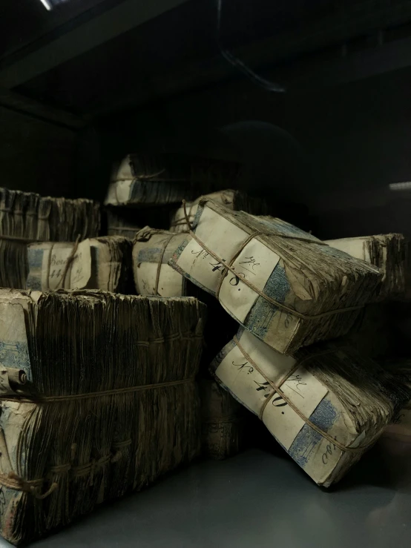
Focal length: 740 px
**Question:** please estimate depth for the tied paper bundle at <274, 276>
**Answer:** 79.4 cm

